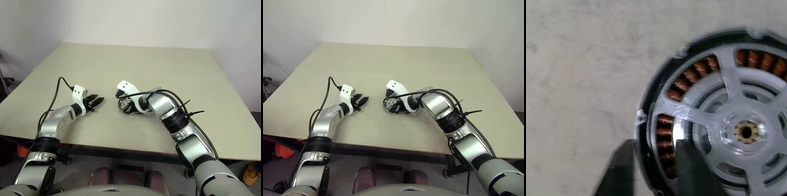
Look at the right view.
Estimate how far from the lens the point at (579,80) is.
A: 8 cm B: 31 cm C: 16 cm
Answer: C
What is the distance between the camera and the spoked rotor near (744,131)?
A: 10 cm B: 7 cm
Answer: A
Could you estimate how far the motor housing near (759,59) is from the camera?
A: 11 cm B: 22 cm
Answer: A
